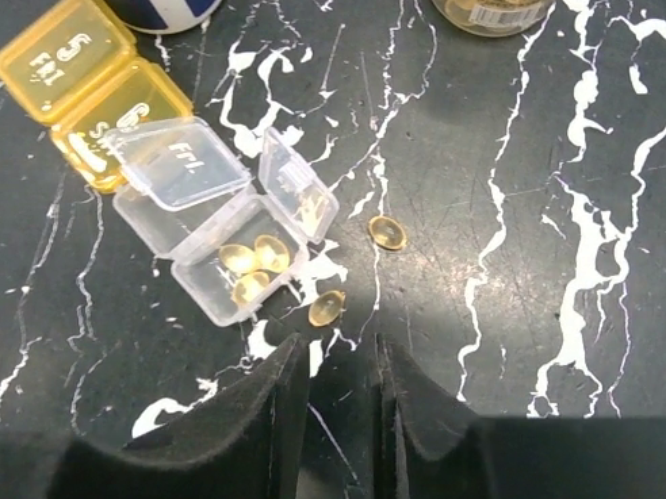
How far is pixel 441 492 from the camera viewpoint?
0.163ft

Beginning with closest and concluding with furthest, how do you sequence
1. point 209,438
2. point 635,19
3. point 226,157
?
point 209,438, point 226,157, point 635,19

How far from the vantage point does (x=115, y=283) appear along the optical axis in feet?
0.642

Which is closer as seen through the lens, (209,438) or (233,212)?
(209,438)

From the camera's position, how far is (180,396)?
0.190m

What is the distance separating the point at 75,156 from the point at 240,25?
3.02 inches

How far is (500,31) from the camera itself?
0.628ft

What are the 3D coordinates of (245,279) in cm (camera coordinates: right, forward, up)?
(-3.1, 19.1, -1.1)

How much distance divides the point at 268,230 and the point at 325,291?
0.098 feet

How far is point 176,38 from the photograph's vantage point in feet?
0.669

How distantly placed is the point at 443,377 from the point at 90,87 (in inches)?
6.00

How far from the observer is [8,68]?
0.179m

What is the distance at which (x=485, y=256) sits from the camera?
19.0cm

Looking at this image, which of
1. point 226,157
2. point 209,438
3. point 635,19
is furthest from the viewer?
point 635,19

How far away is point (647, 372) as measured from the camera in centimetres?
18.2

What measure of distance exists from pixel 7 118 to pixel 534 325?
8.11 inches

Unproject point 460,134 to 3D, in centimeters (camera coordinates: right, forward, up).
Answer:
(4.7, 19.5, 4.2)

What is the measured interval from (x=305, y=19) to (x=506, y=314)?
5.15 inches

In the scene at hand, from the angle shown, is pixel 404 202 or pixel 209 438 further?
pixel 404 202

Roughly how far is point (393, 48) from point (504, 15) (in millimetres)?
40

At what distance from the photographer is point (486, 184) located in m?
0.192

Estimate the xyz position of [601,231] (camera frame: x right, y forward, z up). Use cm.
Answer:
(9.8, 18.8, 0.6)
